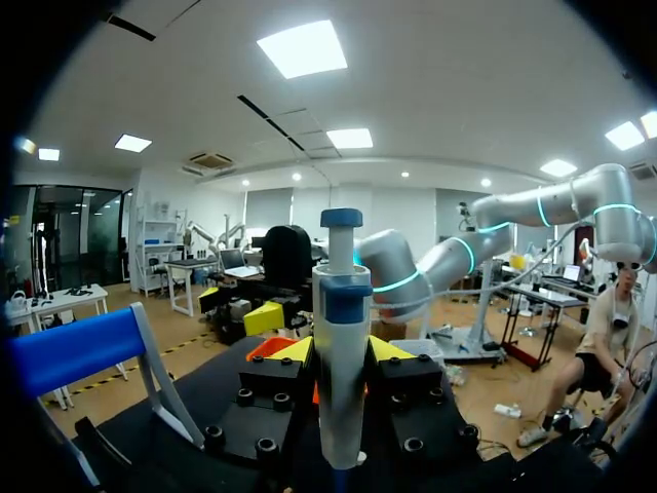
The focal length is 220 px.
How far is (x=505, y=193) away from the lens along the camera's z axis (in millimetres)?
4118

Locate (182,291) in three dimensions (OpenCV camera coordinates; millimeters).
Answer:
(-3128, 686, 3496)

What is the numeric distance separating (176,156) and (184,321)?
9.573 feet

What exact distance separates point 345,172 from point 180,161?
135.40 inches

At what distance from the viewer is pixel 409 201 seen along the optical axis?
5.031 metres

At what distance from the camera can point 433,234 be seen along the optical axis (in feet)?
16.424

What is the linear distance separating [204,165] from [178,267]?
2.299 metres

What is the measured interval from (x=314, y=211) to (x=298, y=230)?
5.425m

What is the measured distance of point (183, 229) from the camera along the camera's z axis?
408.1 centimetres

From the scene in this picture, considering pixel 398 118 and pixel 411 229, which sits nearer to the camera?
pixel 398 118

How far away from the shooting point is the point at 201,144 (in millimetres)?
2630

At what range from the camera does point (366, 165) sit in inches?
151.24

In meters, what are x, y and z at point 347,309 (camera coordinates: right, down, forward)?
(0.004, 0.023, 0.093)

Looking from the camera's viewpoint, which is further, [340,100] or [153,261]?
[153,261]

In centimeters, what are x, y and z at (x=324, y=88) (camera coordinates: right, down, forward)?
(-13.8, -166.0, 168.0)

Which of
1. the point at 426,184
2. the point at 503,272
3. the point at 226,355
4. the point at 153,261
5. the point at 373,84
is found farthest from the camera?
the point at 426,184

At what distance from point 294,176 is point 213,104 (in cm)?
293.6

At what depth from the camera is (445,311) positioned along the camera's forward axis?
3267mm

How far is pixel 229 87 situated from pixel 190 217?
12.654 ft

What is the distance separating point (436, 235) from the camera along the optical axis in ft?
16.341

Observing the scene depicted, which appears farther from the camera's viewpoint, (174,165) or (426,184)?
(426,184)

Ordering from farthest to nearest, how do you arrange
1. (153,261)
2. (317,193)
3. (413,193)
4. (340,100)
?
(317,193), (413,193), (153,261), (340,100)

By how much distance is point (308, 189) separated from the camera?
18.261 feet
